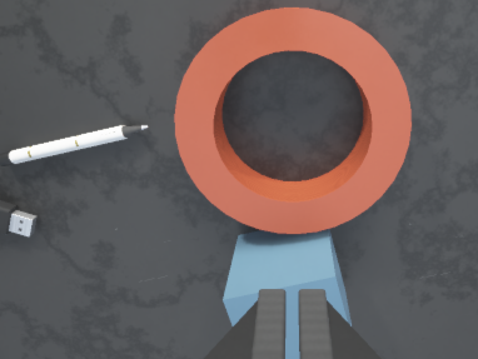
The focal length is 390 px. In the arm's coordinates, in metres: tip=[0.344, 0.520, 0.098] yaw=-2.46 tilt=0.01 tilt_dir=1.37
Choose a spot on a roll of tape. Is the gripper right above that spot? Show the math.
Roll of tape: pixel (324, 190)
Where the gripper would land: (292, 127)
Error right in the picture ≈ 0.016 m
Error up in the picture ≈ -0.028 m
Picture right, in the arm's axes = (cos(yaw), sin(yaw)) = (cos(-2.46), sin(-2.46)) = (-0.777, -0.630)
Picture up, in the arm's axes = (-sin(yaw), cos(yaw)) = (0.630, -0.777)
Move = error right × picture right + error up × picture up = 0.016 × (-0.777, -0.630) + (-0.028) × (0.630, -0.777) = (-0.030, 0.012) m
Target = tip + move = (0.344, 0.520) + (-0.030, 0.012) = (0.314, 0.532) m
Distance to move = √((-0.030)² + 0.012²) = 0.032 m
Lined up (within 0.02 m)? 0.032 ≥ 0.02, so no
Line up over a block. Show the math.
Block: pixel (287, 272)
Where the gripper would land: (292, 127)
Error right in the picture ≈ -0.003 m
Error up in the picture ≈ -0.059 m
Picture right, in the arm's axes = (cos(yaw), sin(yaw)) = (cos(-2.46), sin(-2.46)) = (-0.777, -0.630)
Picture up, in the arm's axes = (-sin(yaw), cos(yaw)) = (0.630, -0.777)
Move = error right × picture right + error up × picture up = -0.003 × (-0.777, -0.630) + (-0.059) × (0.630, -0.777) = (-0.035, 0.048) m
Target = tip + move = (0.344, 0.520) + (-0.035, 0.048) = (0.309, 0.568) m
Distance to move = √((-0.035)² + 0.048²) = 0.059 m
Lined up before moving (within 0.02 m)? 0.059 ≥ 0.02, so no
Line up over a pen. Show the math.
Pen: pixel (66, 144)
Where the gripper would land: (292, 127)
Error right in the picture ≈ -0.120 m
Error up in the picture ≈ -0.007 m
Picture right, in the arm's axes = (cos(yaw), sin(yaw)) = (cos(-2.46), sin(-2.46)) = (-0.777, -0.630)
Picture up, in the arm's axes = (-sin(yaw), cos(yaw)) = (0.630, -0.777)
Move = error right × picture right + error up × picture up = -0.120 × (-0.777, -0.630) + (-0.007) × (0.630, -0.777) = (0.089, 0.081) m
Target = tip + move = (0.344, 0.520) + (0.089, 0.081) = (0.433, 0.601) m
Distance to move = √(0.089² + 0.081²) = 0.120 m
Lined up before moving (within 0.02 m)? 0.120 ≥ 0.02, so no
